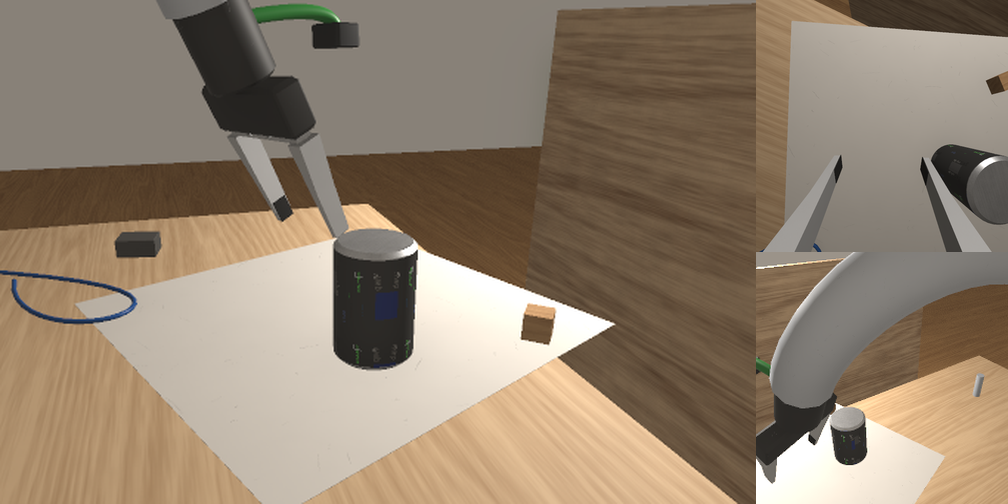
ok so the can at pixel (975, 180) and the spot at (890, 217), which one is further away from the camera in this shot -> The spot at (890, 217) is the farther one.
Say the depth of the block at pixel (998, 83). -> Looks like 25.1 centimeters.
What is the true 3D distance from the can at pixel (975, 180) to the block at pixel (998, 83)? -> The distance is about 18.5 centimeters.
